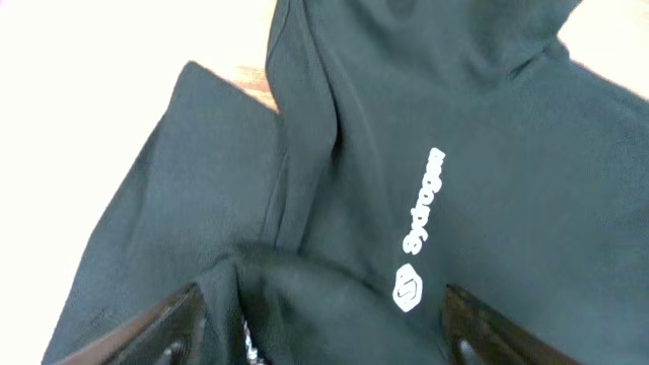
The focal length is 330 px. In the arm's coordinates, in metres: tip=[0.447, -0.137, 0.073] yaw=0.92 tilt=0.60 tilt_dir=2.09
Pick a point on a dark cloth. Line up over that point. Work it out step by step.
Dark cloth: pixel (260, 211)
Where the gripper would land: (286, 264)
Offset right in the image ≈ -0.013 m
Offset up in the image ≈ 0.025 m
Image right, in the arm's axes = (cos(yaw), sin(yaw)) = (cos(0.92), sin(0.92)) = (0.606, 0.796)
Image up, in the arm's axes = (-sin(yaw), cos(yaw)) = (-0.796, 0.606)
Move = offset right × image right + offset up × image up = -0.013 × (0.606, 0.796) + 0.025 × (-0.796, 0.606) = (-0.028, 0.005) m
Goal = tip + move = (0.447, -0.137) + (-0.028, 0.005) = (0.419, -0.132) m
Length of the move = √((-0.028)² + 0.005²) = 0.028 m
Lined up before the move (within 0.02 m)? 0.028 ≥ 0.02, so no
